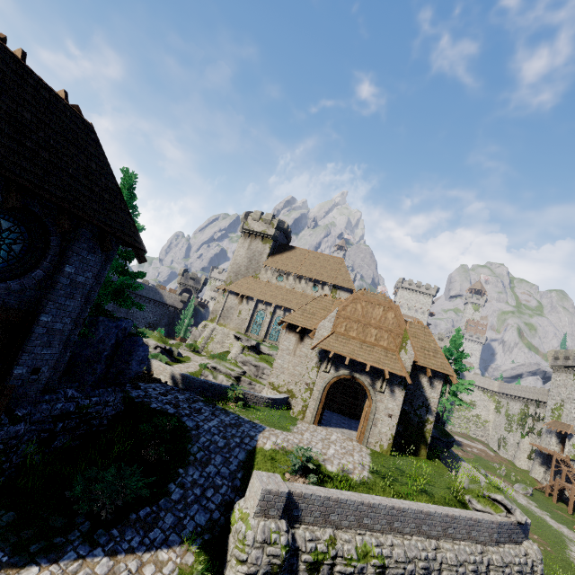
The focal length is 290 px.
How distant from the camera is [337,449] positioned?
15203 millimetres

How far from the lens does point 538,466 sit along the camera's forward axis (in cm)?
4950

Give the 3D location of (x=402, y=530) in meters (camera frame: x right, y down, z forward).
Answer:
(4.49, 9.46, 11.19)

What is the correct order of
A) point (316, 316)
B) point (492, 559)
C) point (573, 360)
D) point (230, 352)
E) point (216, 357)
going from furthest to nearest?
point (573, 360) → point (230, 352) → point (216, 357) → point (316, 316) → point (492, 559)

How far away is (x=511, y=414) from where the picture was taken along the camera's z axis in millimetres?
66875

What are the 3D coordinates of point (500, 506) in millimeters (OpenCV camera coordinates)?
(10594, 10861, 14273)

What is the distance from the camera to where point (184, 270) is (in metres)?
68.8

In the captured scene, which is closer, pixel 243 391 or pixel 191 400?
pixel 191 400

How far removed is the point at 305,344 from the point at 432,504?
12.2 metres

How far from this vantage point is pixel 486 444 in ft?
236

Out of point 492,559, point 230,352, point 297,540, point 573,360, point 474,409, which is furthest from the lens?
point 474,409

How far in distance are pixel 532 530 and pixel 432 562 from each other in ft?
90.5

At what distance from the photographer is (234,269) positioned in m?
49.0

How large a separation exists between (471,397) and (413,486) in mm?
78346

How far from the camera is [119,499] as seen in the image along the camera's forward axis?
8.02m

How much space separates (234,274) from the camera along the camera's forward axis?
48.8 metres

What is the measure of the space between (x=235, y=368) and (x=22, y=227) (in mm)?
21652

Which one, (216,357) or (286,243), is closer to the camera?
(216,357)

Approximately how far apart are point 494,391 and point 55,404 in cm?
9357

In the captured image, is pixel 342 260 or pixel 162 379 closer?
pixel 162 379

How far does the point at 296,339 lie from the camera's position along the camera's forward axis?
2303 centimetres

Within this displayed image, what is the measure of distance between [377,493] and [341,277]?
35107mm

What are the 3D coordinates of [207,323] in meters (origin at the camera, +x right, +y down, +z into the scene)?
(-13.00, 5.95, 47.00)
